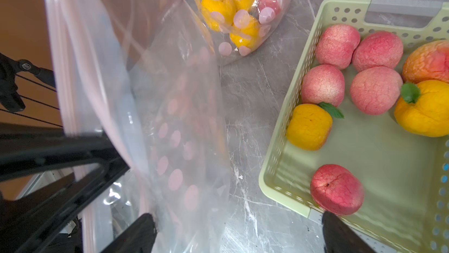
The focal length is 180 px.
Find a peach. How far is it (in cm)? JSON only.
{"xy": [439, 61], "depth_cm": 23.0}
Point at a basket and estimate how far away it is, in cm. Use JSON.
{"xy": [430, 210], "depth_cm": 23.0}
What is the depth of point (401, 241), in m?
0.233
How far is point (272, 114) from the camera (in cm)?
33.6
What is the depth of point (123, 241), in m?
0.074
